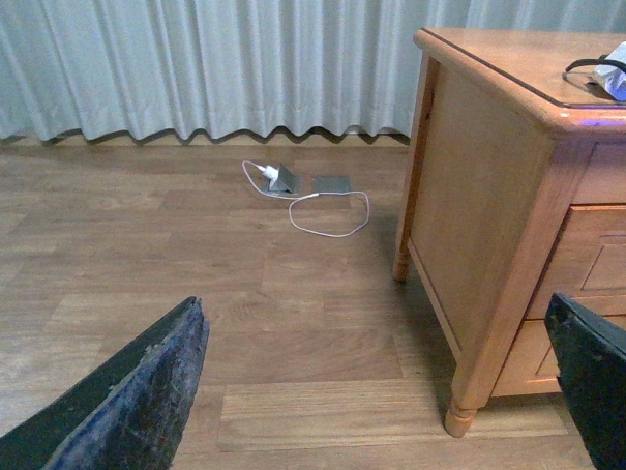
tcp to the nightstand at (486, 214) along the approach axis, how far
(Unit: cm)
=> ~34.8 cm
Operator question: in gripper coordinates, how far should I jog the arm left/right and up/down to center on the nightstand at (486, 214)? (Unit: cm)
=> right by 17.4 cm; down by 15.5 cm
